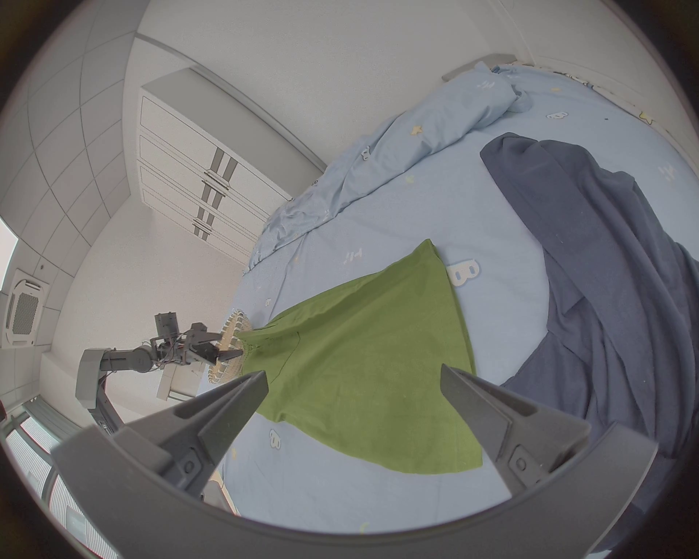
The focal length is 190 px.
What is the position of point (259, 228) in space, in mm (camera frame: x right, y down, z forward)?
(-842, -488, 1647)

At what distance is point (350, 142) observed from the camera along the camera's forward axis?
1.285m

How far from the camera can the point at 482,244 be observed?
0.209 m

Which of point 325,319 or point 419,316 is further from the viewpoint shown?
point 325,319

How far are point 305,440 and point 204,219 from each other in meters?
2.218

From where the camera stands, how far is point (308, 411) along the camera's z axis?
0.750ft

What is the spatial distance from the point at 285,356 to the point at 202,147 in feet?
4.967

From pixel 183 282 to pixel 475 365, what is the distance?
9.578 feet

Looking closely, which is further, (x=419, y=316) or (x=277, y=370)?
(x=277, y=370)

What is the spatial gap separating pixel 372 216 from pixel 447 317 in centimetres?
30.7

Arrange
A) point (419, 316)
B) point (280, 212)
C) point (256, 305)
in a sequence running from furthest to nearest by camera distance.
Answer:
point (280, 212) → point (256, 305) → point (419, 316)

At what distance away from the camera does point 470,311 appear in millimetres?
187

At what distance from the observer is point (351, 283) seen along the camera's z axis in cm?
32.9

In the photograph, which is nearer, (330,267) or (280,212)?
(330,267)

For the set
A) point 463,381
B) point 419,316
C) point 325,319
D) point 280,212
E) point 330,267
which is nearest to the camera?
point 463,381

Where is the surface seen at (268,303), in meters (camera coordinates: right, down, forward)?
(-0.277, 0.081, 0.623)

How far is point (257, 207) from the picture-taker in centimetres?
141.3

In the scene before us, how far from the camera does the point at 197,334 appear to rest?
13.36 inches

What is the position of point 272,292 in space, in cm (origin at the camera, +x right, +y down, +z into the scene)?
(-27.2, 4.4, 64.9)

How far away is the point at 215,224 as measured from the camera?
168.1 centimetres

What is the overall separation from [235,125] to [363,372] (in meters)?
1.671

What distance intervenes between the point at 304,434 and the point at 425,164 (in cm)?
60.0

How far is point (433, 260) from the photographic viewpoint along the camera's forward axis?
0.788 feet
